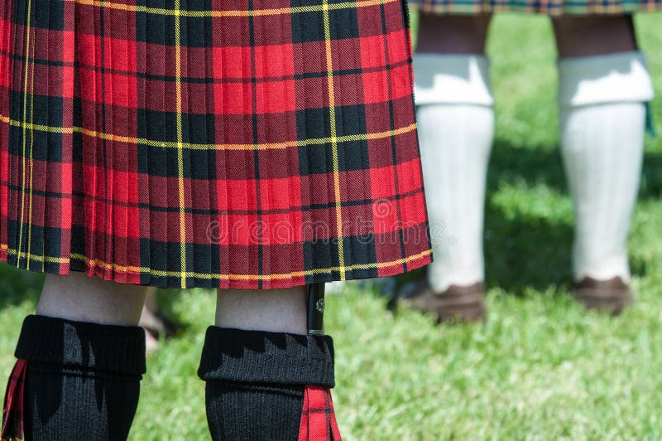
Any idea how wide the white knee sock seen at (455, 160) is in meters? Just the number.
0.10

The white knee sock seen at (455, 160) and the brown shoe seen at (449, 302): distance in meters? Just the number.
0.23

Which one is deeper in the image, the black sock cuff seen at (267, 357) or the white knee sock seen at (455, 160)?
white knee sock

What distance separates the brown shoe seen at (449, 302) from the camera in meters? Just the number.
2.21

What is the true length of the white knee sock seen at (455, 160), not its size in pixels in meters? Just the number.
0.35

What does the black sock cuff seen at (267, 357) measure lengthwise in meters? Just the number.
0.13

